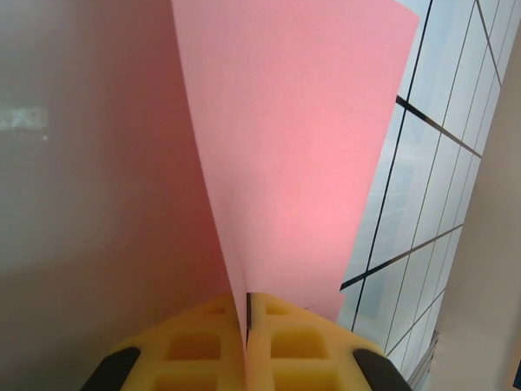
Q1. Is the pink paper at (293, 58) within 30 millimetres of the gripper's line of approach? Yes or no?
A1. no

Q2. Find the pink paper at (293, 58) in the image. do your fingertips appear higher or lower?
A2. lower

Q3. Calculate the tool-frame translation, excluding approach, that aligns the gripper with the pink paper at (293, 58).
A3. right: 1.4 centimetres, up: 6.0 centimetres

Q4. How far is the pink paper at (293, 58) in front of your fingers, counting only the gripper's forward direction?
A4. approx. 4.1 centimetres

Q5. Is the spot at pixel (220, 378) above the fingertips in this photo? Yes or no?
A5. no

